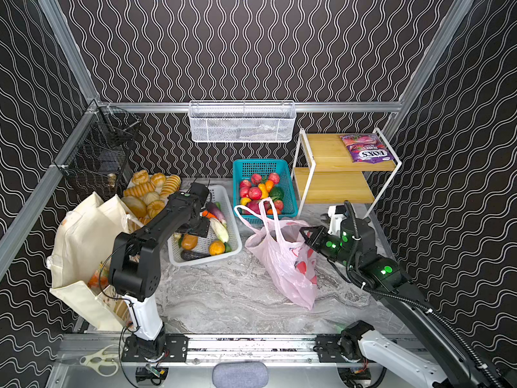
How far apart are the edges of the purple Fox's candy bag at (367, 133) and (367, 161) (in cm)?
12.7
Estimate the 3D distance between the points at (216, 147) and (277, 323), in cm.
77.5
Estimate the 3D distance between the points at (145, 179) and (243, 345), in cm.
84.0
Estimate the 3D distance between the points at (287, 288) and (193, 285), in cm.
34.4
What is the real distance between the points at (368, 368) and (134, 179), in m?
1.172
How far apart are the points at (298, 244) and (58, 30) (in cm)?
97.1
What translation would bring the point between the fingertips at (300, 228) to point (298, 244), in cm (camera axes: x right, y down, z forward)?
-1.7, 4.4, -3.6
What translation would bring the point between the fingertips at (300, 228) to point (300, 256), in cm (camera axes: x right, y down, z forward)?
1.2, 9.6, 4.4
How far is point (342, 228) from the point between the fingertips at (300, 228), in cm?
19.9
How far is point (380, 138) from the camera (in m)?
0.872
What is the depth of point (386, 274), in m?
0.500
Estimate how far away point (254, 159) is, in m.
1.180
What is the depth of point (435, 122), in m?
0.797
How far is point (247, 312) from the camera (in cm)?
83.6
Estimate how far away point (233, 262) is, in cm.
94.7
